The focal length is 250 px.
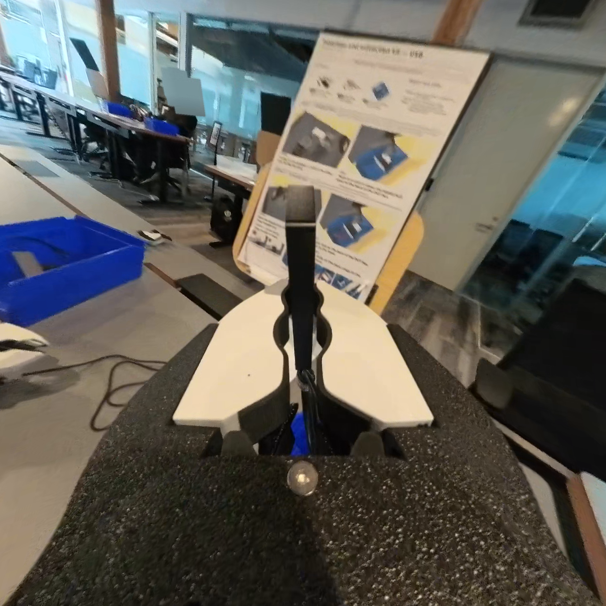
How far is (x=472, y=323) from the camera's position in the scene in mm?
2783

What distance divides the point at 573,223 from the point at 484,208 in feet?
2.780

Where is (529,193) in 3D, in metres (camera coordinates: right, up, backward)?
(2.474, 1.193, -2.774)

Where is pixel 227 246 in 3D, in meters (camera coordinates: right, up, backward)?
(-0.812, 0.612, -2.731)

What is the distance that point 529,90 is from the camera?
2567 mm

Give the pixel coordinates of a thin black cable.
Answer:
(111, 370)

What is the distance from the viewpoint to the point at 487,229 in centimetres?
309.2

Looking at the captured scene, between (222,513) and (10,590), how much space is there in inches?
15.43

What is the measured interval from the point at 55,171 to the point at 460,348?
292.3 cm

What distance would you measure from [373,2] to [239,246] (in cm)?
427.9

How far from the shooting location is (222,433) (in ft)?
0.200

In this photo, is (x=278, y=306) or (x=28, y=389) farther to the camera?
(x=28, y=389)

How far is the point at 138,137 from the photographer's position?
286.4cm

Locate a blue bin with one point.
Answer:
(75,262)

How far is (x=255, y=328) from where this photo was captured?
92 mm

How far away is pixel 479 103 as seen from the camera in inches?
109.56

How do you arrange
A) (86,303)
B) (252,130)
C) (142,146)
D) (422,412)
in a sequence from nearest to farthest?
(422,412) < (86,303) < (142,146) < (252,130)

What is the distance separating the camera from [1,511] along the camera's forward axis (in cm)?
27.2

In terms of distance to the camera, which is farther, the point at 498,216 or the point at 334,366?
the point at 498,216
